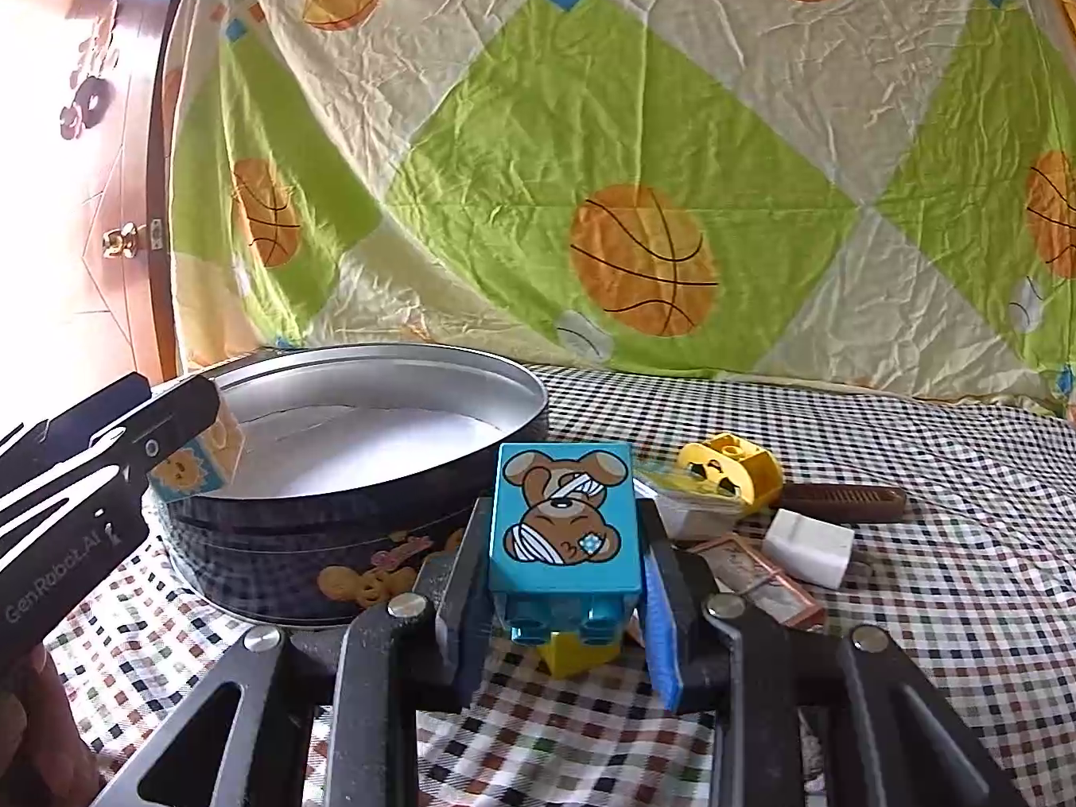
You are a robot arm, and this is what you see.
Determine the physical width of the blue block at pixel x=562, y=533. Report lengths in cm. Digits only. 3.1
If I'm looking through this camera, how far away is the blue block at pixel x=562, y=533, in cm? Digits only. 10.0
